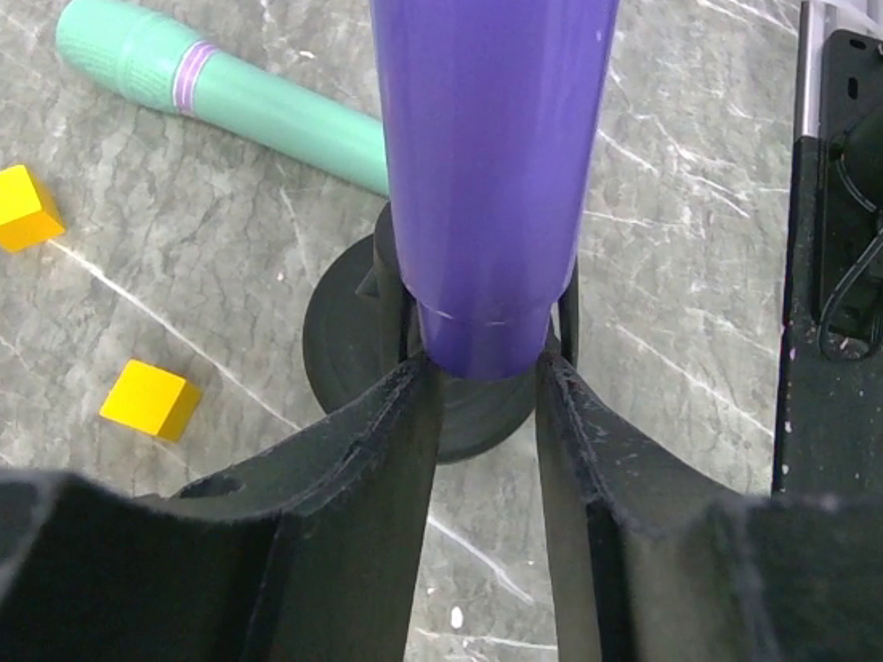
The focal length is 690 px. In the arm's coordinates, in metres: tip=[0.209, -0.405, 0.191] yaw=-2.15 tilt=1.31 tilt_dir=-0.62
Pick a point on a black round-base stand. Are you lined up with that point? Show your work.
Black round-base stand: at (361, 326)
Going straight down, the gripper lands at: (484, 362)
Offset right in the picture ≈ -0.042 m
Offset up in the picture ≈ 0.064 m
Picture right, in the arm's axes = (cos(yaw), sin(yaw)) = (cos(-2.15), sin(-2.15)) = (-0.547, -0.837)
Picture up, in the arm's axes = (-sin(yaw), cos(yaw)) = (0.837, -0.547)
Move = offset right × picture right + offset up × picture up = -0.042 × (-0.547, -0.837) + 0.064 × (0.837, -0.547) = (0.077, 0.000) m
Target = tip + move = (0.209, -0.405) + (0.077, 0.000) = (0.286, -0.405) m
Length of the move = √(0.077² + 0.000²) = 0.077 m
Lined up (within 0.02 m)? 0.077 ≥ 0.02, so no
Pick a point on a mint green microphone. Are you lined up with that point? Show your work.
Mint green microphone: at (125, 44)
Going straight down, the gripper lands at: (484, 362)
Offset right in the picture ≈ -0.159 m
Offset up in the picture ≈ 0.183 m
Picture right, in the arm's axes = (cos(yaw), sin(yaw)) = (cos(-2.15), sin(-2.15)) = (-0.547, -0.837)
Picture up, in the arm's axes = (-sin(yaw), cos(yaw)) = (0.837, -0.547)
Move = offset right × picture right + offset up × picture up = -0.159 × (-0.547, -0.837) + 0.183 × (0.837, -0.547) = (0.240, 0.033) m
Target = tip + move = (0.209, -0.405) + (0.240, 0.033) = (0.449, -0.372) m
Length of the move = √(0.240² + 0.033²) = 0.242 m
Lined up (within 0.02 m)? 0.242 ≥ 0.02, so no
